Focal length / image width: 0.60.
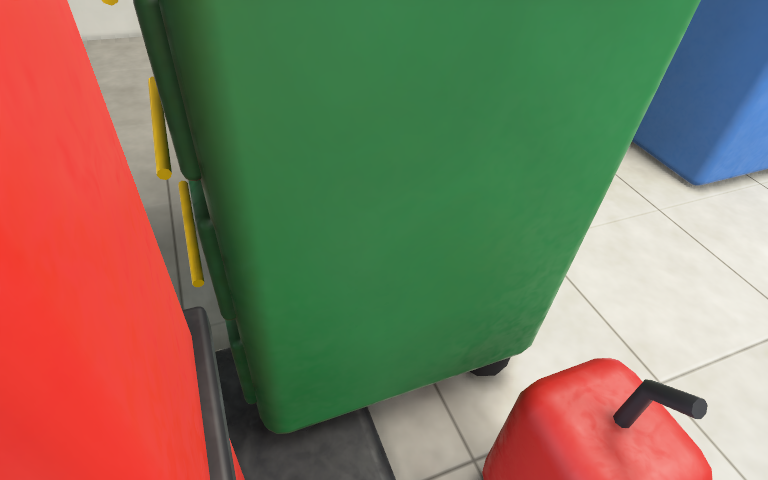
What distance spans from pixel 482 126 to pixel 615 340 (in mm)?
1062

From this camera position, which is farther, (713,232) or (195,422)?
(713,232)

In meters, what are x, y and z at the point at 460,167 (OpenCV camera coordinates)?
(0.108, -0.102, 0.666)

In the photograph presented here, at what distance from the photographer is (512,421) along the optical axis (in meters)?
0.867

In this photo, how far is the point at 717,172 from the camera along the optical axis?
1.972m

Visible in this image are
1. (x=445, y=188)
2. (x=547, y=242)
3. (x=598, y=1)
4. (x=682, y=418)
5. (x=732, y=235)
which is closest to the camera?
(x=598, y=1)

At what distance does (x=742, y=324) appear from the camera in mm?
1487

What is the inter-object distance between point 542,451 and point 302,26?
2.403 ft

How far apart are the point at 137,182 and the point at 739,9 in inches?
90.84

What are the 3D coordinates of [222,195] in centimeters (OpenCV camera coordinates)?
(-19.3, -5.3, 56.3)

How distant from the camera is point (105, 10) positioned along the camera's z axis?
2.647m

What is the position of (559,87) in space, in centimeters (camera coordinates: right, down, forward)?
(23.7, -20.6, 63.5)

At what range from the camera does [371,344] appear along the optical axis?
0.892 meters

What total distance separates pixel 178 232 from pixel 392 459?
1.041 meters

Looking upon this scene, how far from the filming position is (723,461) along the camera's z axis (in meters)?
1.164

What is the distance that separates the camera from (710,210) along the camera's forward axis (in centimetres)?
191.2

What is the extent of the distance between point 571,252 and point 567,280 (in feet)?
2.247

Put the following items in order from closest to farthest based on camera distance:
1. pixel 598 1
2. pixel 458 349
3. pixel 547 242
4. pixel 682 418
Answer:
pixel 598 1
pixel 547 242
pixel 458 349
pixel 682 418

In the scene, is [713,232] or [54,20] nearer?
[54,20]

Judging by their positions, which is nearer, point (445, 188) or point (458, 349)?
point (445, 188)

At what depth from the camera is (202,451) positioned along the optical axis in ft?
1.471

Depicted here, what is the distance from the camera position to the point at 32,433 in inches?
6.98

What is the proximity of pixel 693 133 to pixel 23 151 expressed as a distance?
90.82 inches
